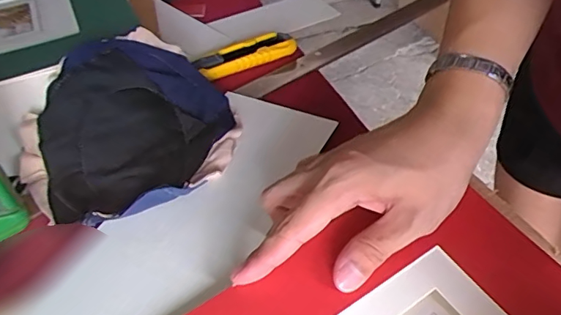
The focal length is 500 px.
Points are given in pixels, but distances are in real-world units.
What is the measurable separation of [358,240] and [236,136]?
152 mm

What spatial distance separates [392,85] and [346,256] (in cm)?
153.0

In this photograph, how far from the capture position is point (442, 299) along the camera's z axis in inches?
11.50

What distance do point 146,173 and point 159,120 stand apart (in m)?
0.050

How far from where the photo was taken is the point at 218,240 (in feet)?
1.106

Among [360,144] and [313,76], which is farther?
[313,76]

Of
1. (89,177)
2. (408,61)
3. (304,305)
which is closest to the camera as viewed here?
(304,305)

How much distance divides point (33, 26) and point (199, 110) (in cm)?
20.2

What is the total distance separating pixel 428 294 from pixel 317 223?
0.258 ft

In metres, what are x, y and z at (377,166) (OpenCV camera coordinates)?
(0.054, 0.005, 0.278)

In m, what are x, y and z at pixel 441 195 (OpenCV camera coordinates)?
(0.090, 0.021, 0.280)

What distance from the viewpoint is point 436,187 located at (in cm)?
27.6

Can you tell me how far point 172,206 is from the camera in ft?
1.175

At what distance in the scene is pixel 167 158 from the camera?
388 mm

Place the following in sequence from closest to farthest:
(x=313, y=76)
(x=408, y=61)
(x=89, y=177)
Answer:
(x=89, y=177), (x=313, y=76), (x=408, y=61)

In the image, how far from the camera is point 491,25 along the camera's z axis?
30.5 centimetres

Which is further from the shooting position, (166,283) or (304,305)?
(166,283)

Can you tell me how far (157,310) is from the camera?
0.988ft

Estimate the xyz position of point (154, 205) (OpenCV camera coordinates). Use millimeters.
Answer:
(-90, 34, 356)

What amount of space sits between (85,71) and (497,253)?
319 millimetres

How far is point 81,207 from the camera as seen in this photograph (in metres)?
0.362

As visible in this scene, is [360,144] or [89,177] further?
[89,177]

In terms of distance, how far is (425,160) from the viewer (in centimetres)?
27.6
